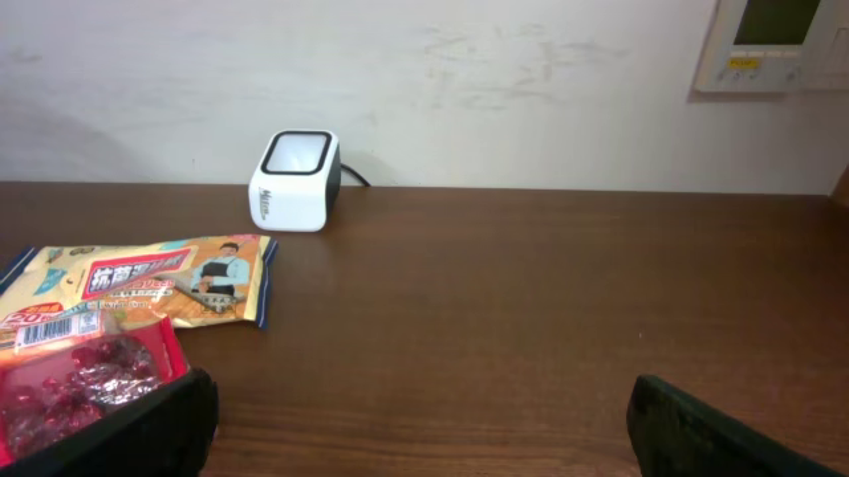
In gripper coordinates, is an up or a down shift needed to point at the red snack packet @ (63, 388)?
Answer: Down
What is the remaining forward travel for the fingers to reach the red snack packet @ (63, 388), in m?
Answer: 0.118 m
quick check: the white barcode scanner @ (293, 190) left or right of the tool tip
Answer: Left
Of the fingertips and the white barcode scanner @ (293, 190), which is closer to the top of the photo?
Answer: The white barcode scanner @ (293, 190)
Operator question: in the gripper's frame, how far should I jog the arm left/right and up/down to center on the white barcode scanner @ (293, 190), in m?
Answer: Left 0.146 m; down 0.082 m
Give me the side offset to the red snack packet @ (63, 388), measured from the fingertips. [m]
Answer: Left 0.212 m
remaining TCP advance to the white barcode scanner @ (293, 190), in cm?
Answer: 39.1 cm
